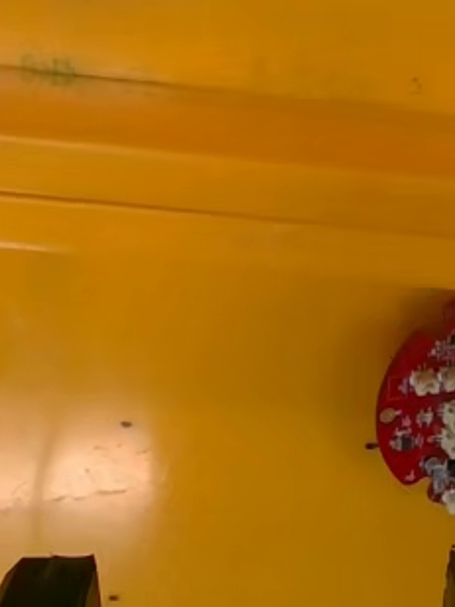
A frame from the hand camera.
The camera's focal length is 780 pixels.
Point (x=58, y=481) and point (x=400, y=186) differ in depth, and the closer of them is point (x=400, y=186).
Point (x=87, y=136) is at a depth of 0.195 meters.
The estimated depth of point (x=320, y=389) from the camera is 0.295 meters.
From where the picture was taken, point (x=152, y=586) is about 0.337 meters away.
The depth of point (x=148, y=503) is 0.318 meters.
Measured point to point, point (x=152, y=586) and point (x=400, y=186) are 0.217 meters apart.
